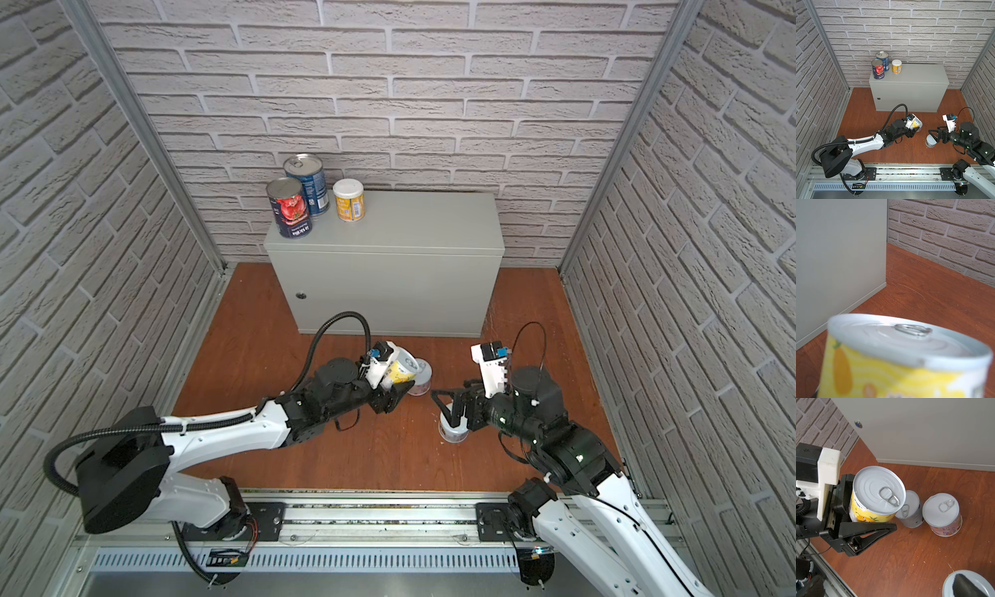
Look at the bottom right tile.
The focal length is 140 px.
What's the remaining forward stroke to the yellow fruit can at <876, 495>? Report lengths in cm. 10.6 centimetres
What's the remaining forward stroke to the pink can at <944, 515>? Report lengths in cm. 18.0 centimetres
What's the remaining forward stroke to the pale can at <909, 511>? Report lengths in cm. 22.5 centimetres
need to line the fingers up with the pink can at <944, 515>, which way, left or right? right
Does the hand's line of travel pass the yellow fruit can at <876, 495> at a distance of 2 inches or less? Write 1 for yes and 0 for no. 1
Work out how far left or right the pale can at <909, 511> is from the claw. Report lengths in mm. 56 millimetres to the right
